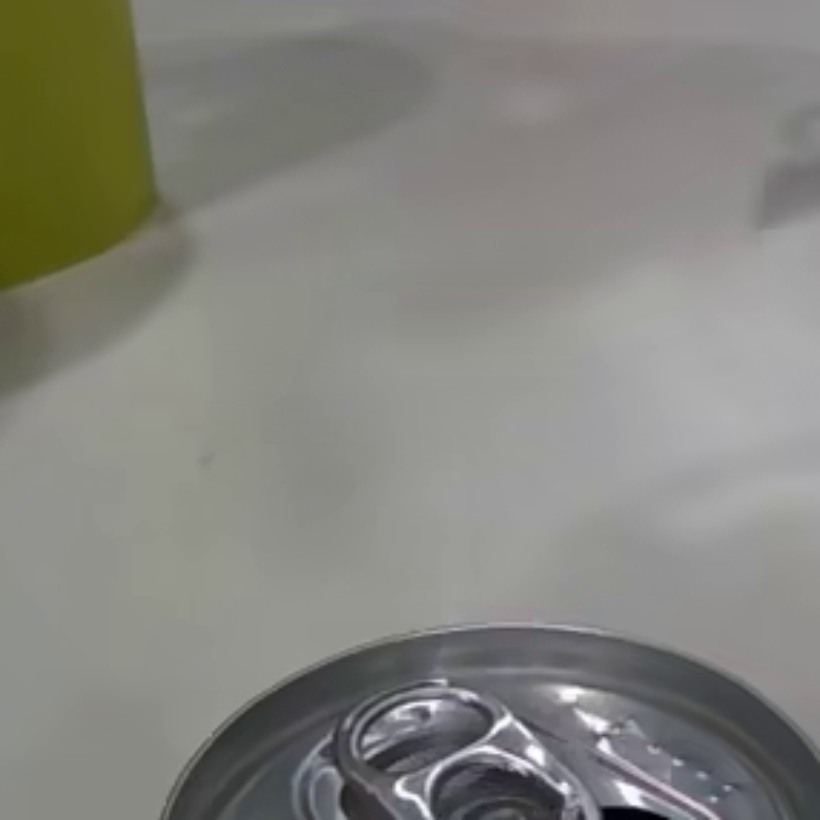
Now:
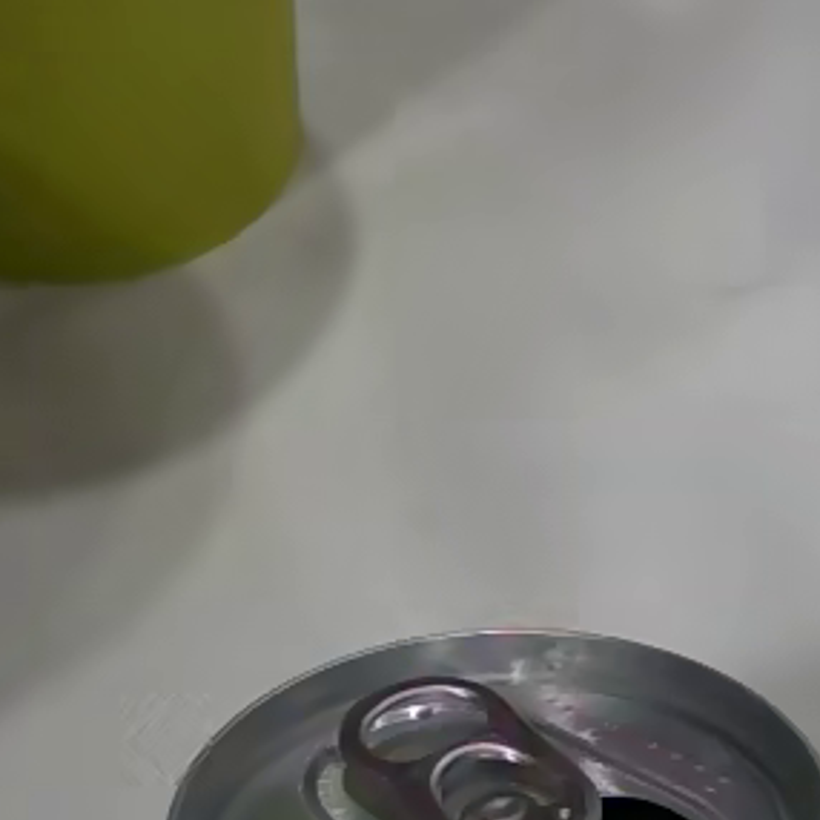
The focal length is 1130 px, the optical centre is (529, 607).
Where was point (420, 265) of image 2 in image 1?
[251, 276]
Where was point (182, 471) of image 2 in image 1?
out of view
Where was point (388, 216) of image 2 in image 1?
[227, 246]
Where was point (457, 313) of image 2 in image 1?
[281, 305]
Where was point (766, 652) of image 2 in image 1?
[581, 535]
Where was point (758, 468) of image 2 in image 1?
[584, 395]
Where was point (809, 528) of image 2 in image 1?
[638, 436]
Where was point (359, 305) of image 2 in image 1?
[182, 304]
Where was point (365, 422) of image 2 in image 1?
[165, 382]
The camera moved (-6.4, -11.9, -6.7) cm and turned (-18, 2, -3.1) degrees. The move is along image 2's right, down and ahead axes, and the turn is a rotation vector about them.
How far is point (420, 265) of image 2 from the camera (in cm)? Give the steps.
Same point in image 1: (251, 276)
Lens distortion: small
With the camera's turn undone = (251, 276) rotated by (18, -2, 3.1) degrees = (191, -190)
Parallax in y = -190 − 265 = -455 px
Pixels from centre = -190 − 607 = -797 px
Depth = (focal length × move down − pixels from centre × move ahead) ÷ parallax = (1130 × (-11.9) − (-797) × (-6.7)) ÷ (-455) = (-13447 − 5339.9) ÷ (-455) = -18786.9 ÷ (-455) = 41.3 cm
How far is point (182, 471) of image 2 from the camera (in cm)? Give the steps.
Same point in image 1: out of view, so can't triangulate
Estimated depth ≈ 36.0 cm
